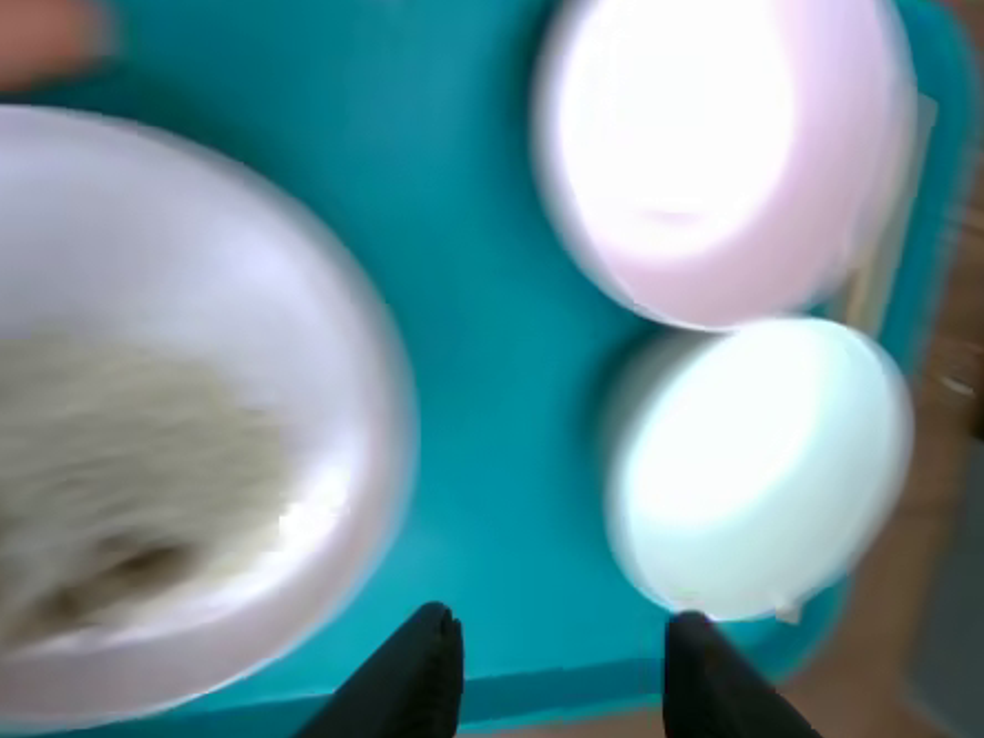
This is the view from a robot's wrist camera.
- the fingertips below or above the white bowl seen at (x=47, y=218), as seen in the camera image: below
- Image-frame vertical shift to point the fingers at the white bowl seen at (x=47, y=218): up
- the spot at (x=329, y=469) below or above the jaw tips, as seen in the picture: above
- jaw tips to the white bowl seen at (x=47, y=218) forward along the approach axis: 0.123 meters
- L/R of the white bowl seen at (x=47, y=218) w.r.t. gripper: left
